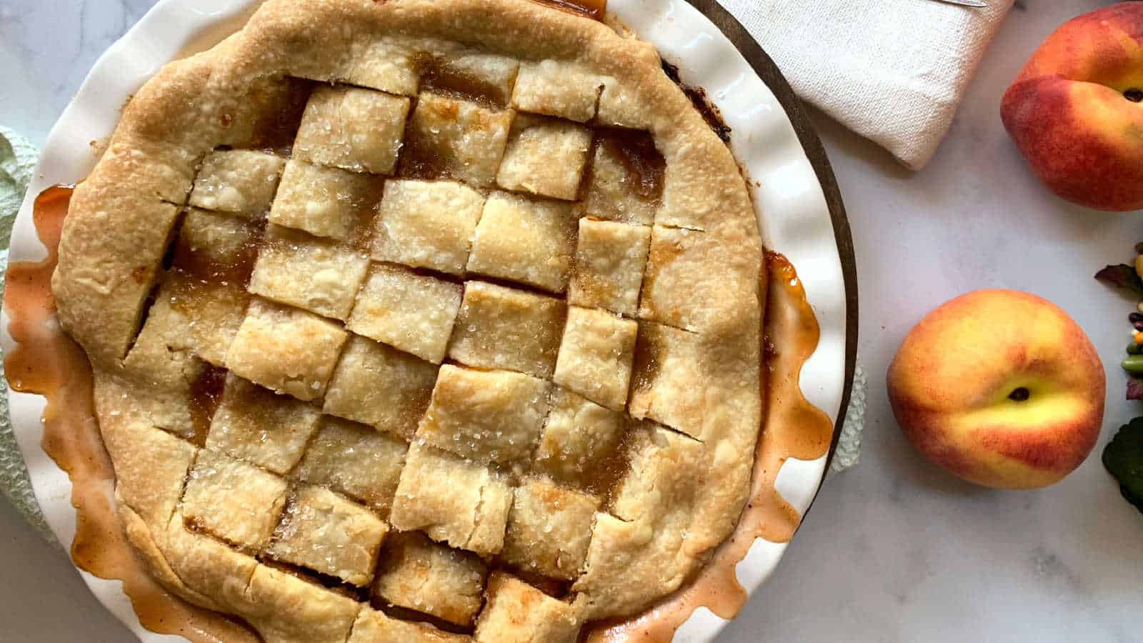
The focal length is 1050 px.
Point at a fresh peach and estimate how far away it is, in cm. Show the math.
Location: (1000, 390)
Edges: (897, 354), (1101, 422)
Apparent size = sqrt((1101 - 897)^2 + (422 - 354)^2) = 215 px
Physical size: about 7.2 cm
Distance = focal length * physical size / apparent size = 1050 * 7.2 / 215 = 35.2 cm
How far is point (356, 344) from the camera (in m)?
0.318
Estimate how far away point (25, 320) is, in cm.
31.1
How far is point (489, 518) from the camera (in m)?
0.315
